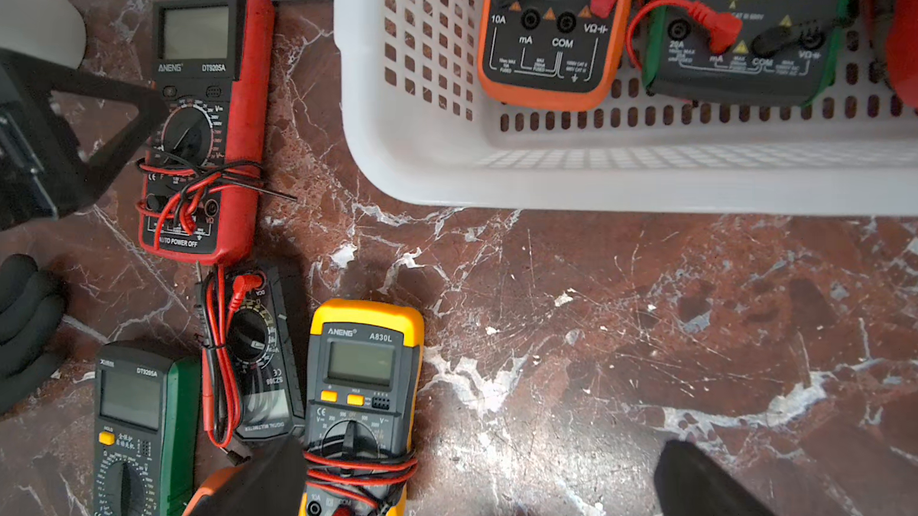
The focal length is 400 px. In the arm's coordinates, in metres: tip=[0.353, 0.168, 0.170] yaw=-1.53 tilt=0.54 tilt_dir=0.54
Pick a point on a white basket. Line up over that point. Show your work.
White basket: at (429, 144)
Where the gripper would land: (550, 317)
Error right in the picture ≈ -0.051 m
Error up in the picture ≈ 0.089 m
Picture right, in the arm's axes = (cos(yaw), sin(yaw)) = (cos(-1.53), sin(-1.53)) = (0.041, -0.999)
Picture up, in the arm's axes = (-sin(yaw), cos(yaw)) = (0.999, 0.041)
Move = error right · picture right + error up · picture up = -0.051 · (0.041, -0.999) + 0.089 · (0.999, 0.041) = (0.087, 0.055) m
Goal = tip + move = (0.353, 0.168) + (0.087, 0.055) = (0.440, 0.223) m
Length of the move = √(0.087² + 0.055²) = 0.103 m
Lined up already (within 0.02 m)? 0.103 ≥ 0.02, so no
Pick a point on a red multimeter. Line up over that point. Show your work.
Red multimeter: at (212, 41)
Where the gripper would land: (550, 317)
Error right in the picture ≈ -0.233 m
Error up in the picture ≈ 0.174 m
Picture right, in the arm's axes = (cos(yaw), sin(yaw)) = (cos(-1.53), sin(-1.53)) = (0.041, -0.999)
Picture up, in the arm's axes = (-sin(yaw), cos(yaw)) = (0.999, 0.041)
Move = error right · picture right + error up · picture up = -0.233 · (0.041, -0.999) + 0.174 · (0.999, 0.041) = (0.164, 0.240) m
Goal = tip + move = (0.353, 0.168) + (0.164, 0.240) = (0.517, 0.408) m
Length of the move = √(0.164² + 0.240²) = 0.291 m
Lined up already (within 0.02 m)? 0.291 ≥ 0.02, so no
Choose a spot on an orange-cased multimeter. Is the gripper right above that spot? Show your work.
Orange-cased multimeter: at (551, 48)
Where the gripper would land: (550, 317)
Error right in the picture ≈ 0.004 m
Error up in the picture ≈ 0.141 m
Picture right, in the arm's axes = (cos(yaw), sin(yaw)) = (cos(-1.53), sin(-1.53)) = (0.041, -0.999)
Picture up, in the arm's axes = (-sin(yaw), cos(yaw)) = (0.999, 0.041)
Move = error right · picture right + error up · picture up = 0.004 · (0.041, -0.999) + 0.141 · (0.999, 0.041) = (0.141, 0.002) m
Goal = tip + move = (0.353, 0.168) + (0.141, 0.002) = (0.494, 0.170) m
Length of the move = √(0.141² + 0.002²) = 0.141 m
Lined up (within 0.02 m)? 0.141 ≥ 0.02, so no
